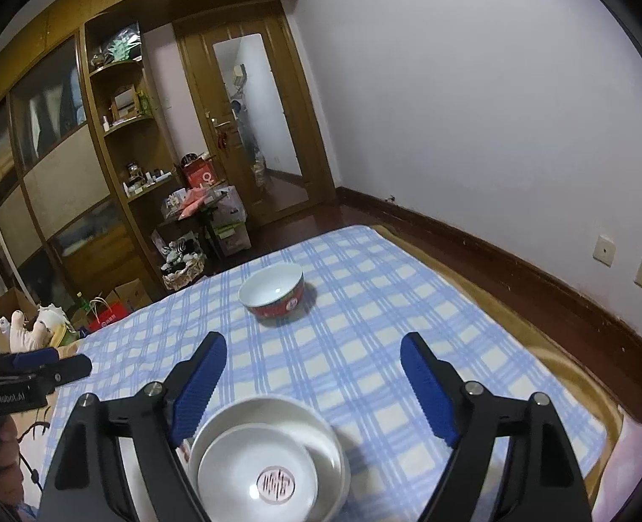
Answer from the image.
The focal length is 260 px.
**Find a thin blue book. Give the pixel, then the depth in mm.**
I can't tell, because I don't see any thin blue book.

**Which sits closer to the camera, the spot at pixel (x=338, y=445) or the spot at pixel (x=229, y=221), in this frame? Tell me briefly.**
The closer one is the spot at pixel (x=338, y=445).

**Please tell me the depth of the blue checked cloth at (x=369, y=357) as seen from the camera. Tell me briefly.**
It's roughly 304 mm from the lens.

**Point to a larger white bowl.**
(x=327, y=437)

